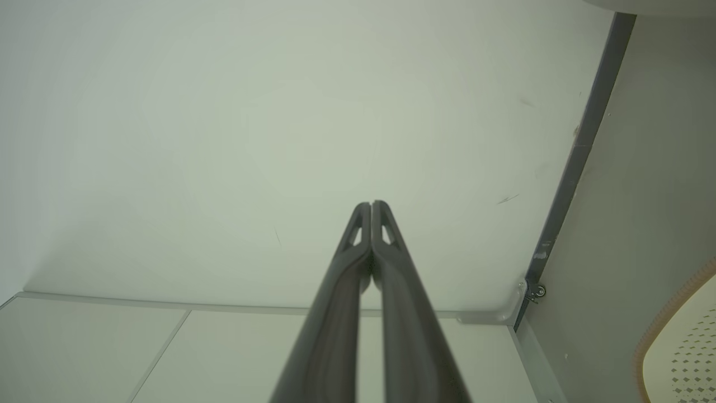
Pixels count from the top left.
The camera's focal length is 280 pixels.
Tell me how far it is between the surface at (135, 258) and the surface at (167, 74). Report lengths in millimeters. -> 707 mm
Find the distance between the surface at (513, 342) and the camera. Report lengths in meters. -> 1.003 m
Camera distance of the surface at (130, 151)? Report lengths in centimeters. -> 77.3 cm
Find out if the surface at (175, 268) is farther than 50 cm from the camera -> Yes
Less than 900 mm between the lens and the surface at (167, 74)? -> Yes
